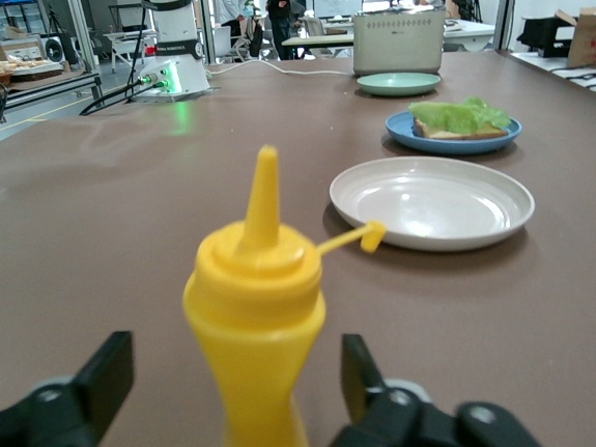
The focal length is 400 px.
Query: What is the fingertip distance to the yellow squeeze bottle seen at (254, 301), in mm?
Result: My estimate: 63mm.
